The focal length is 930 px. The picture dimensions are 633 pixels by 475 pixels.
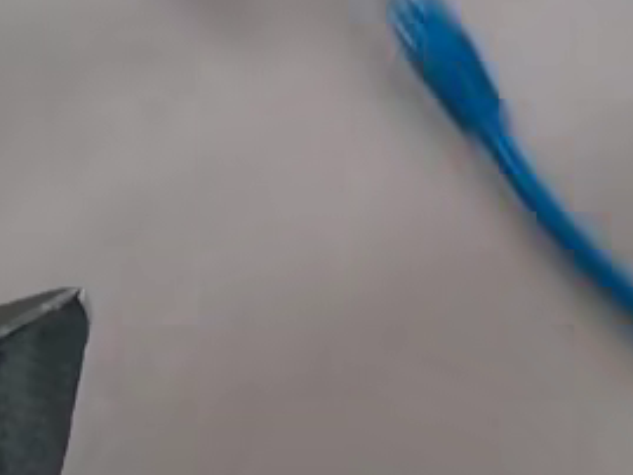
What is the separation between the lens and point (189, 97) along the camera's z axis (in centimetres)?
17.7

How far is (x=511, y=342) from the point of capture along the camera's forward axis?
0.518ft

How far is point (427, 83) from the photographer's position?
0.603 feet

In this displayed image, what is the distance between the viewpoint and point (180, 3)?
0.19 metres

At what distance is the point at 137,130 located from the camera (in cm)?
17.2

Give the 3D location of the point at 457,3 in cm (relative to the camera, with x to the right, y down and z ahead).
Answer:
(3.0, -5.0, 19.4)

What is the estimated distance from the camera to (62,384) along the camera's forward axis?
92mm

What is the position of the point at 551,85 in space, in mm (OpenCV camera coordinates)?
(48, -31, 187)

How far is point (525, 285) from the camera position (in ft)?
0.54

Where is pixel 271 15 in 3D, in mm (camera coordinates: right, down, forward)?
(-9, -45, 188)

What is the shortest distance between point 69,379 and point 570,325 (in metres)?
0.10

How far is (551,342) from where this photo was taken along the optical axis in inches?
6.24

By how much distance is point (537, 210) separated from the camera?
0.17 meters

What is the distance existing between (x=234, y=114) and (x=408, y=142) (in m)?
0.03
